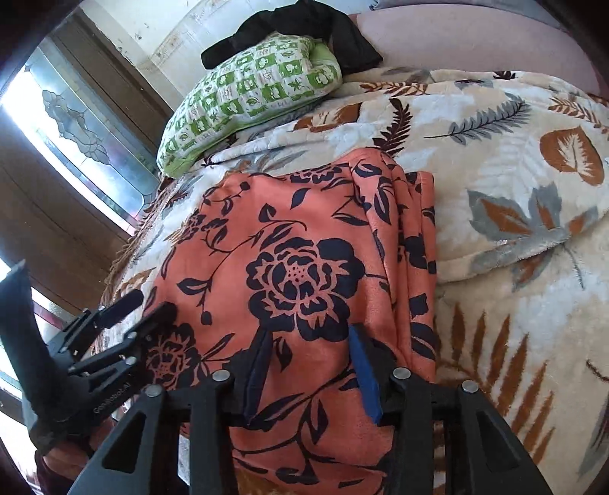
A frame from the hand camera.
| camera depth of the point at (438, 380) | 11.2 cm |
| depth to the point at (338, 418) | 8.7 cm |
| the point at (338, 418) to the point at (193, 222) straight line | 22.5 cm |
| farther from lens, the point at (193, 222) or the point at (428, 393) | The point at (193, 222) |
| the point at (206, 431)/the point at (248, 164) farther from lens | The point at (248, 164) |
